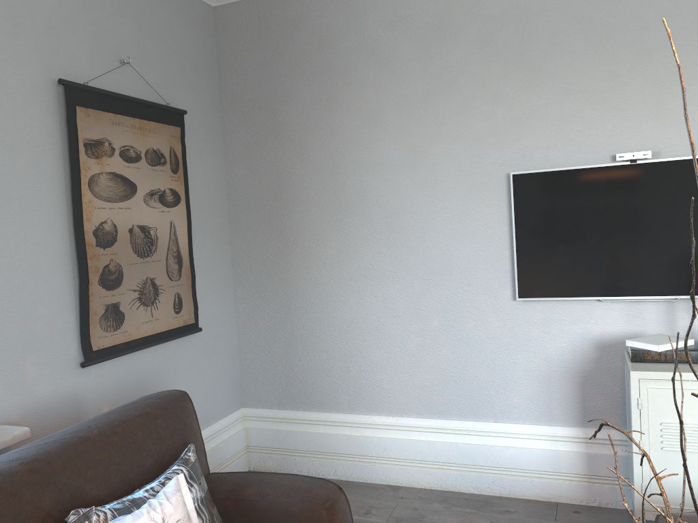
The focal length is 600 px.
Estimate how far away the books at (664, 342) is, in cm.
245.5
